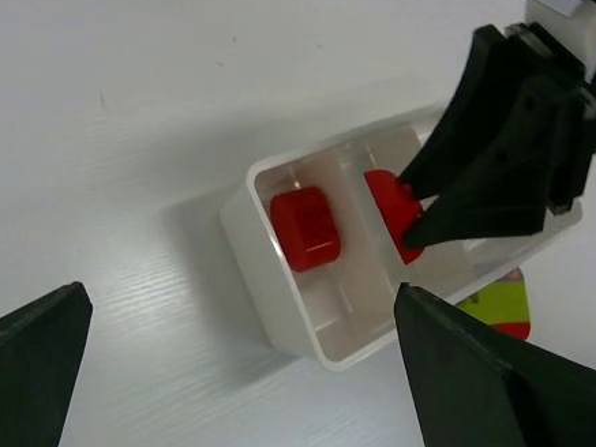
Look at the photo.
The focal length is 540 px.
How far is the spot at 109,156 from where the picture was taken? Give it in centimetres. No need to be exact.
38
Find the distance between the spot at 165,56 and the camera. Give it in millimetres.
420
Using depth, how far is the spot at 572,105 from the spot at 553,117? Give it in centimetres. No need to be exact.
1
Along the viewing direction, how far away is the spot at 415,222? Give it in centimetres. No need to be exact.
33
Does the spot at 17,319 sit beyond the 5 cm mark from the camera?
yep
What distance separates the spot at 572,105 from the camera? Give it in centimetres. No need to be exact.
26
